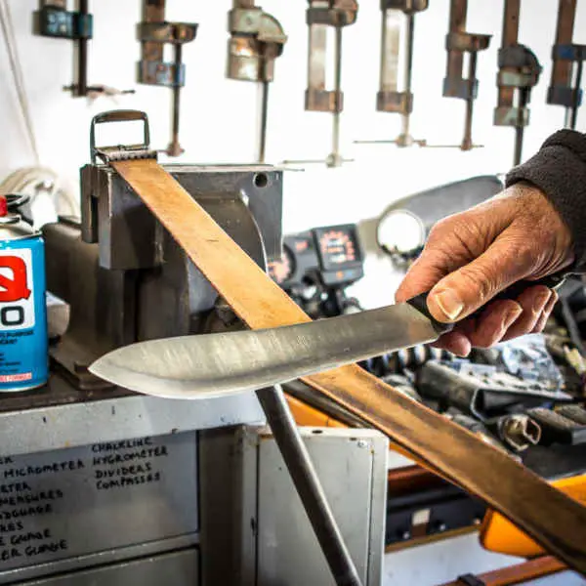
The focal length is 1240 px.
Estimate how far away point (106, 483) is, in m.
1.144
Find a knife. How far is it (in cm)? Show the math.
Position in the image: (273, 352)
Edge pixels: (98, 375), (559, 281)
Apparent size = sqrt((559 - 98)^2 + (375 - 281)^2) = 470 px
Actual size: about 32.5 cm
Depth = focal length * actual size / apparent size = 1240 * 32.5 / 470 = 85.7 cm
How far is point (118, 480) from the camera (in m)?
1.147
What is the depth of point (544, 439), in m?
1.677
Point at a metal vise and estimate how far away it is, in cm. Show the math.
Position in the image: (147, 260)
Edge pixels: (52, 348), (276, 170)
Apparent size = sqrt((276 - 52)^2 + (348 - 170)^2) = 286 px
Actual size: about 26.4 cm
Depth = focal length * actual size / apparent size = 1240 * 26.4 / 286 = 114.5 cm
